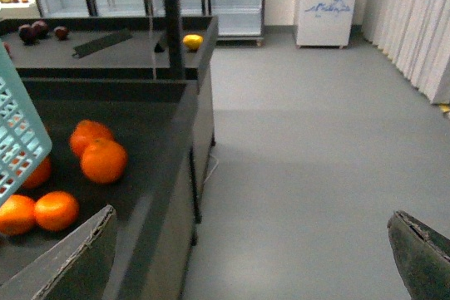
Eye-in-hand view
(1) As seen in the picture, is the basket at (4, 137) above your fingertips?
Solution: yes
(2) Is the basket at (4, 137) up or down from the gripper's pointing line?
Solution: down
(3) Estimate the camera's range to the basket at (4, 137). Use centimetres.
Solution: 36.1
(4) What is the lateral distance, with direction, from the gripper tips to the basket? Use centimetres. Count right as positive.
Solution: -25.2
